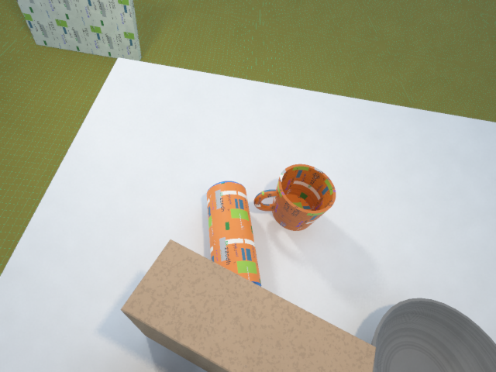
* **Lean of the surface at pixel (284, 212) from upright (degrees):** 6
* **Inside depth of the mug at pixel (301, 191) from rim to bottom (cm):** 6
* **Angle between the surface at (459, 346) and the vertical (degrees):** 39
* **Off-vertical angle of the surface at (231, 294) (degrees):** 90
